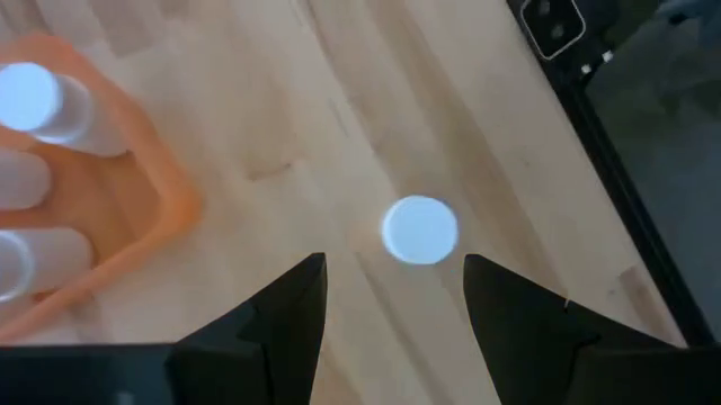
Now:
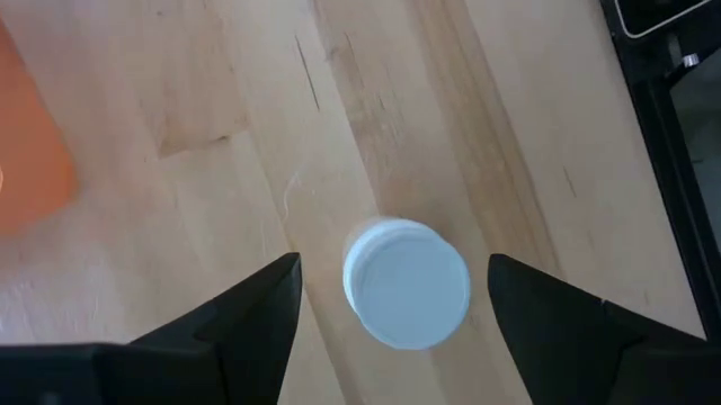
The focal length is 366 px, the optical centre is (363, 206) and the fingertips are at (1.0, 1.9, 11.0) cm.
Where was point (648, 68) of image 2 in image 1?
[566, 77]
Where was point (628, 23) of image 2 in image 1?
[542, 49]
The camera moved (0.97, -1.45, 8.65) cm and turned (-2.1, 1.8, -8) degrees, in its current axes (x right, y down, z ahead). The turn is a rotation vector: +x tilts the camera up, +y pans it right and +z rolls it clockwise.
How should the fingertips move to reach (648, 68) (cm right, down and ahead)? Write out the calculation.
Same point in image 1: (566, 77)
Lens distortion: small
Corrected for the turn = (566, 77) rotated by (2.1, -1.8, 8) degrees = (570, 93)
Disparity in x = 570 - 648 = -78 px
Pixels from centre = 570 - 363 = 207 px
Depth = (focal length · move right - pixels from centre · move ahead) / disparity = (366 · 0.97 - 207 · 8.65) / (-78) = (355.02 - 1790.55) / (-78) = -1435.53 / (-78) = 18.4 cm
Right of the camera ≈ 14.5 cm
Down from the camera ≈ -7.1 cm
Offset = (right, down, depth) - fingertips = (14.5, -7.1, 18.4) - (1.0, 1.9, 11.0) = (13.5, -9.0, 7.4) cm
If I closed now, would that point be between the fingertips? no
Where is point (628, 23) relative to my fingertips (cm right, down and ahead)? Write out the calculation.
Same point in image 1: (542, 49)
Lens distortion: small
Corrected for the turn = (542, 49) rotated by (2.1, -1.8, 8) degrees = (551, 61)
Disparity in x = 551 - 628 = -77 px
Pixels from centre = 551 - 363 = 188 px
Depth = (focal length · move right - pixels from centre · move ahead) / disparity = (366 · 0.97 - 188 · 8.65) / (-77) = (355.02 - 1626.2) / (-77) = -1271.18 / (-77) = 16.5 cm
Right of the camera ≈ 12.1 cm
Down from the camera ≈ -8.3 cm
Offset = (right, down, depth) - fingertips = (12.1, -8.3, 16.5) - (1.0, 1.9, 11.0) = (11.1, -10.2, 5.5) cm
If I closed now, would that point be between the fingertips? no
